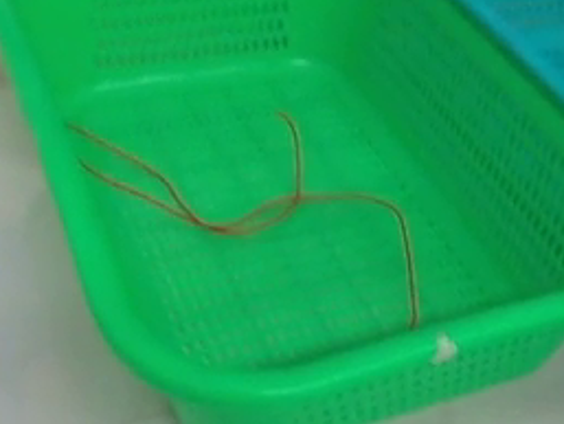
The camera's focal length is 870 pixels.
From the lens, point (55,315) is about 0.443 meters away.
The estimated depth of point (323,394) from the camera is 0.303 meters.
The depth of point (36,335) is 0.433 meters.
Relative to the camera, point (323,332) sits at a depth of 0.440 meters.
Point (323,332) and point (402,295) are 0.054 meters apart.
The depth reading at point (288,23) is 0.621 meters.
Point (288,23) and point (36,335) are 0.295 meters apart.
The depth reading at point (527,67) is 0.461 meters.
